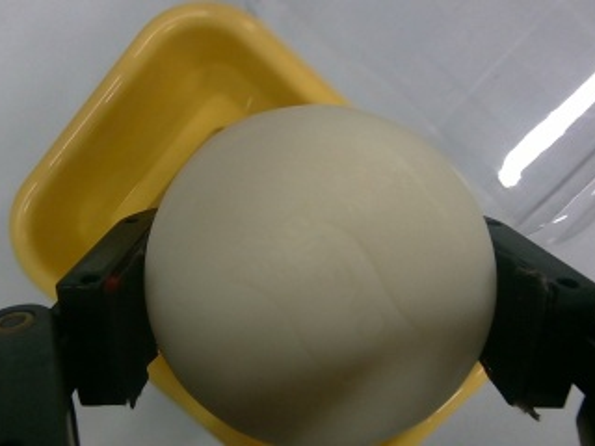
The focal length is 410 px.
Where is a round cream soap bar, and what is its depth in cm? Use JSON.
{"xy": [322, 281], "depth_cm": 6.7}
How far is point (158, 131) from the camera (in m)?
0.129
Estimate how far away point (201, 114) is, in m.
0.132
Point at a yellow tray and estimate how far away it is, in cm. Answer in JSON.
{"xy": [205, 69], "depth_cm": 11.9}
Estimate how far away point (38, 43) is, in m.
0.140
